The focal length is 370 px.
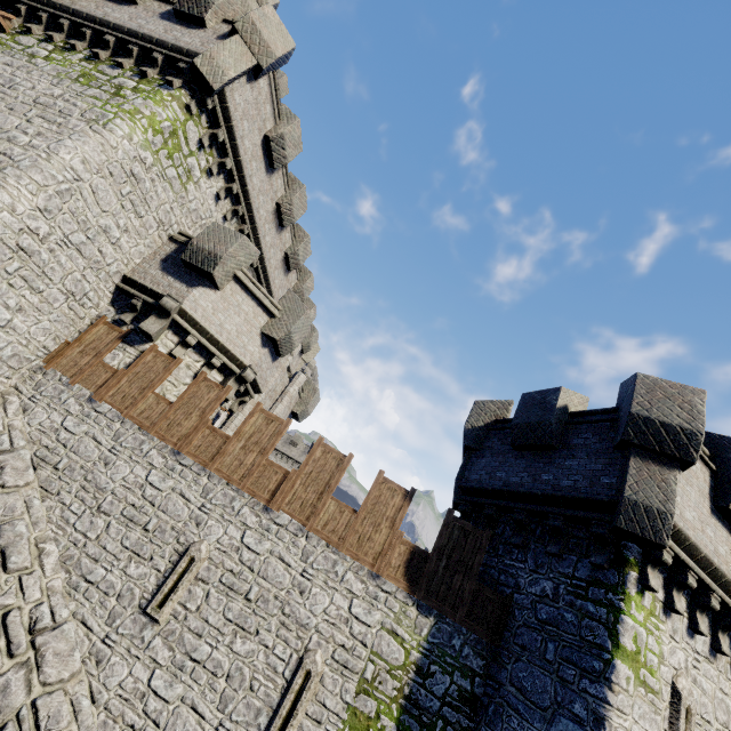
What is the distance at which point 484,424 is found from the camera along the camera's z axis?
12.5m

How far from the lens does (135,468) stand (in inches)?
374

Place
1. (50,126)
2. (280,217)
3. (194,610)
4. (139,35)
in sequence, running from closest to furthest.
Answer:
(194,610) < (50,126) < (139,35) < (280,217)

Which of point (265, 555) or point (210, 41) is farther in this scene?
point (210, 41)

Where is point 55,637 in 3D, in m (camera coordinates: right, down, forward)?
(-6.43, 5.65, 7.58)

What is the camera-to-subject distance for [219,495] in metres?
9.31

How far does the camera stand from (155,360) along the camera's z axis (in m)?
11.1

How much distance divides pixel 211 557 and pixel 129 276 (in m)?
9.08

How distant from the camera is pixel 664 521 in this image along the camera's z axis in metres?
7.20

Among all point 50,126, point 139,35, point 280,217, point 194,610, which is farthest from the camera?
point 280,217

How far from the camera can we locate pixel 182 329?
12.0 meters

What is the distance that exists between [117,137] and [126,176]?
3.17 feet

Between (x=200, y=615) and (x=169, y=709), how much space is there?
158cm

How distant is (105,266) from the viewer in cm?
1130

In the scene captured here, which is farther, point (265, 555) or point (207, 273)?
point (207, 273)

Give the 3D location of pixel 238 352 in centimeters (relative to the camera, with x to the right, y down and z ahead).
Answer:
(-449, -46, 1288)

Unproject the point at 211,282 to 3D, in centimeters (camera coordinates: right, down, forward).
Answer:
(-516, -278, 1227)

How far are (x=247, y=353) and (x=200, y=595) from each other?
7.45 metres

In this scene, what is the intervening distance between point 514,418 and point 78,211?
13577 millimetres

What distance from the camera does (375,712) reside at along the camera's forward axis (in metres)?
7.45

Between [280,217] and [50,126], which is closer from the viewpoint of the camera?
[50,126]

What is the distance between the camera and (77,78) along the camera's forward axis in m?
11.0

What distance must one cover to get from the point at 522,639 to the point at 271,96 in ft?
60.3
